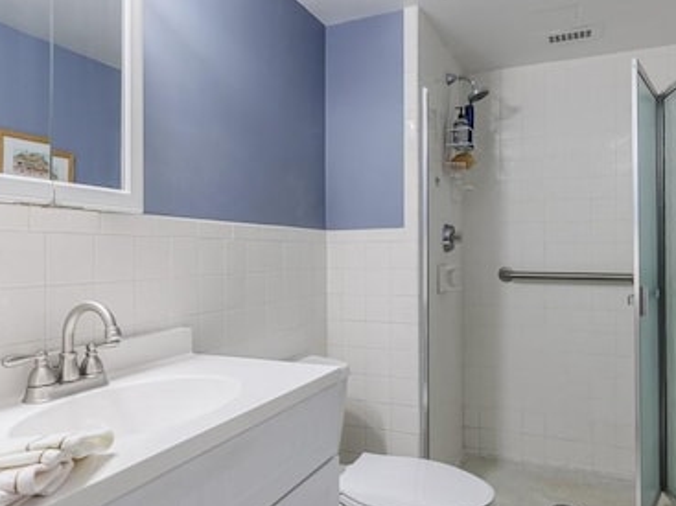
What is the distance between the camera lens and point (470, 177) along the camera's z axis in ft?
9.22

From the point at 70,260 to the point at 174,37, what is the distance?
0.70 m

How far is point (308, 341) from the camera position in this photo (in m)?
2.12

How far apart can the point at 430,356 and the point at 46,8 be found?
1.66 m

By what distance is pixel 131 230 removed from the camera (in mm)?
1357

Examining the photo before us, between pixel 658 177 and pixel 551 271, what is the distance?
791 mm

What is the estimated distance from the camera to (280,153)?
2.00 m

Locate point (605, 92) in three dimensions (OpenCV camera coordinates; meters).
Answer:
(1.28, -0.76, 2.55)

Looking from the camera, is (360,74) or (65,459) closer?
(65,459)

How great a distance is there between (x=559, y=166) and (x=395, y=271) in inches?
44.2

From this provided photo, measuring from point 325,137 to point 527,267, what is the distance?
48.2 inches

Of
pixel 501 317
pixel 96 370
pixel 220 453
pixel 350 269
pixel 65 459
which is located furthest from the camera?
pixel 501 317

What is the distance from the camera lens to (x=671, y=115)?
1993 mm

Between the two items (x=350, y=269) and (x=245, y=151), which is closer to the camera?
(x=245, y=151)

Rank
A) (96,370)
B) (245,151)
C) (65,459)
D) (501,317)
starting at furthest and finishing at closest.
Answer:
(501,317) > (245,151) > (96,370) > (65,459)

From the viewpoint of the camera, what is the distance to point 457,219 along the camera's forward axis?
8.62ft

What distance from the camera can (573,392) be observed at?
102 inches

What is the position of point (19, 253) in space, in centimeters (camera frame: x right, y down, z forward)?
(-62, 0, 110)

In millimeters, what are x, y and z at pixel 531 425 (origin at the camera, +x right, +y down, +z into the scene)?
(975, 868, 2682)

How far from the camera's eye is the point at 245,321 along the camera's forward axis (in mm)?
1755

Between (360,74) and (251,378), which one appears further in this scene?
(360,74)

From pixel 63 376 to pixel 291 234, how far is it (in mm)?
1062

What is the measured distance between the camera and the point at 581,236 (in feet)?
8.52
